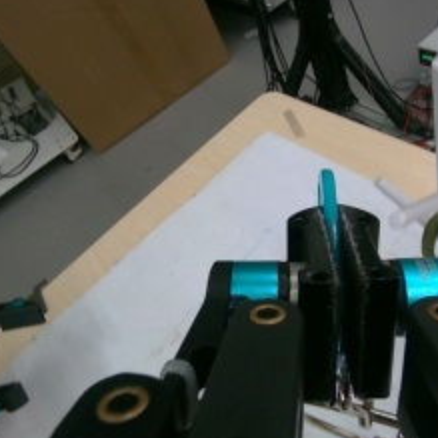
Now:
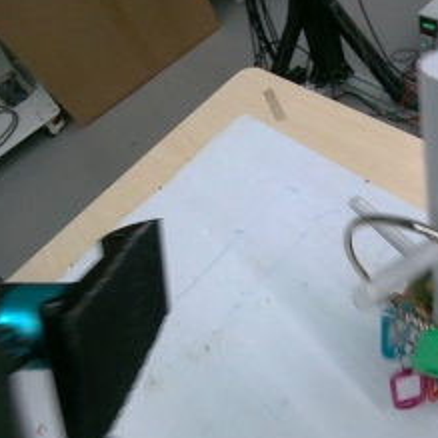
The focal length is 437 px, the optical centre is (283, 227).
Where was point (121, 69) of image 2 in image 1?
[137, 99]
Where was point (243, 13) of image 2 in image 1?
[254, 46]
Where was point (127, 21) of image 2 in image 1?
[144, 54]
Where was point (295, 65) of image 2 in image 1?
[303, 93]
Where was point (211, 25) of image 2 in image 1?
[221, 59]
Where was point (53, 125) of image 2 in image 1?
[71, 151]
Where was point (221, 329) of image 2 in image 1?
hidden
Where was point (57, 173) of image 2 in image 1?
[74, 197]
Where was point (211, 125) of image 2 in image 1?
[237, 141]
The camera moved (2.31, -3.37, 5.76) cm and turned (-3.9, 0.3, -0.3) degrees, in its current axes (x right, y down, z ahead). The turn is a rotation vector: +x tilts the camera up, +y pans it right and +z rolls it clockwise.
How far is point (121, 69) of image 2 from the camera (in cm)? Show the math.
Same point in image 1: (137, 99)
Lens distortion: small
With the camera's turn undone = (137, 99) rotated by (3.9, -0.3, 0.3) degrees = (132, 65)
Shift in x = 132 - 121 = 11 px
Pixels from centre = 132 - 283 = -151 px
Depth = (focal length * move right - pixels from centre * move ahead) / shift = (437 * 2.31 - (-151) * 5.76) / 11 = (1009.47 - (-869.76)) / 11 = 1879.23 / 11 = 170.8 cm
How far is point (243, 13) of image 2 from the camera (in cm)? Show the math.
Same point in image 1: (254, 46)
Lens distortion: small
With the camera's turn undone = (254, 46) rotated by (3.9, -0.3, 0.3) degrees = (252, 10)
Shift in x = 252 - 243 = 9 px, too small to triangulate
Depth by eye: about 190.8 cm
